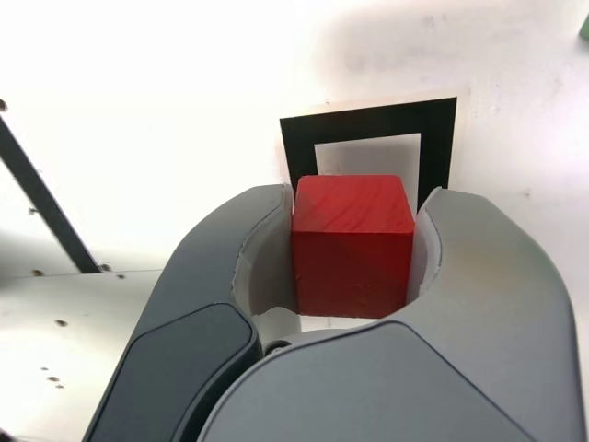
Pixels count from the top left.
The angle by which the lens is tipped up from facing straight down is 36°.
